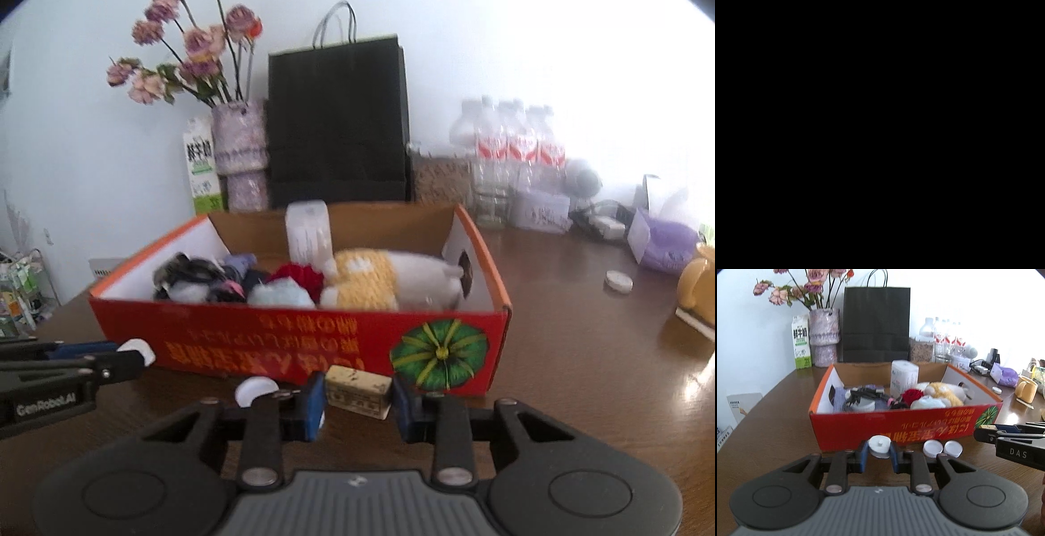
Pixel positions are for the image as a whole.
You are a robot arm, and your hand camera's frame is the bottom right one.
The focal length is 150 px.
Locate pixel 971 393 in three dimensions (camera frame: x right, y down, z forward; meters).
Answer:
(0.217, -0.029, 0.313)

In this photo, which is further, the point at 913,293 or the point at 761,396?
the point at 761,396

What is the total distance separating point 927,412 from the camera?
0.194 meters

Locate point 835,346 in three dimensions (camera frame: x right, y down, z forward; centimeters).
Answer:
(-17.7, -24.5, 58.2)

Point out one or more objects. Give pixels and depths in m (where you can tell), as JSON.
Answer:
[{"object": "plush toy", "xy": [945, 394], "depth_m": 0.271}, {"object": "milk carton", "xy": [801, 343], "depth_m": 0.540}, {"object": "brown table", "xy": [778, 423], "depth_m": 0.271}, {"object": "red cardboard box", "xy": [901, 425], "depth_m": 0.200}, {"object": "yellow mug", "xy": [1026, 388]}, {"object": "white round cap", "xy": [879, 446], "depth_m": 0.139}]

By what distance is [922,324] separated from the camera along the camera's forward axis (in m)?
0.619

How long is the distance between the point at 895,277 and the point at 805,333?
46.6 cm

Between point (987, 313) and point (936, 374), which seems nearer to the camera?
point (936, 374)

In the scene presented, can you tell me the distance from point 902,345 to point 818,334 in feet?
1.077

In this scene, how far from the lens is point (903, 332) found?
53.2cm

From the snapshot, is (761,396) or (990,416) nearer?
(990,416)

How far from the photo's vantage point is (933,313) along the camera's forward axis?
0.588 metres

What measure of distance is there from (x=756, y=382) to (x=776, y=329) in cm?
35.1

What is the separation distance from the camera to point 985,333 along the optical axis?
0.621 metres

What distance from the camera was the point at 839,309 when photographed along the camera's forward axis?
0.506 meters

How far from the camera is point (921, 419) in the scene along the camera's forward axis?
0.200m

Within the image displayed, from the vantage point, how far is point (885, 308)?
1.608ft

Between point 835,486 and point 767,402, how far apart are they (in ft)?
1.345
